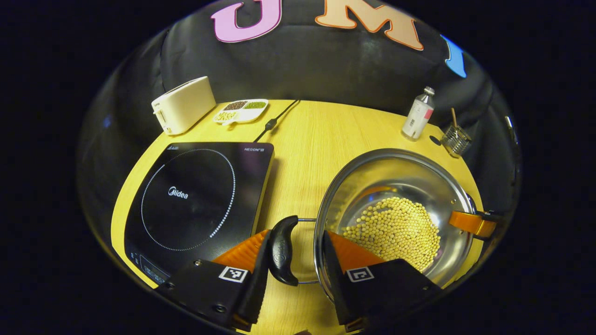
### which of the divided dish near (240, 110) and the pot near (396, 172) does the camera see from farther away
the divided dish

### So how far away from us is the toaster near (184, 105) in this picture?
about 28.5 centimetres

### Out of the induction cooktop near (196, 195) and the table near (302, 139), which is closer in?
the induction cooktop

